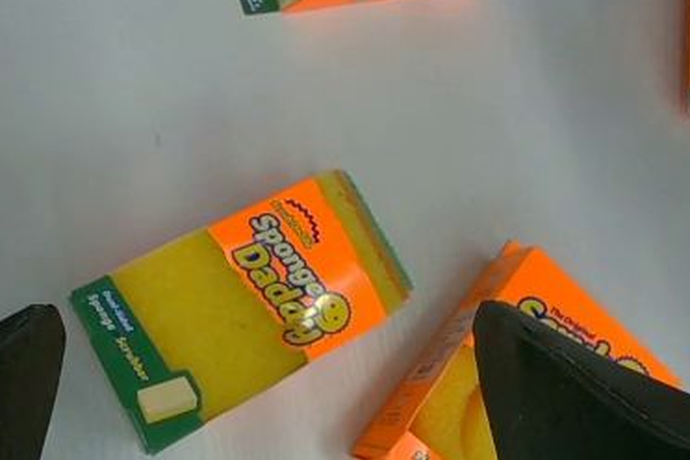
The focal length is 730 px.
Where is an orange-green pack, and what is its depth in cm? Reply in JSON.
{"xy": [208, 319], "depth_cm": 29.0}
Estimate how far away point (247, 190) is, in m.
0.375
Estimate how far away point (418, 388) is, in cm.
34.3
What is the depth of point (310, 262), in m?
0.301
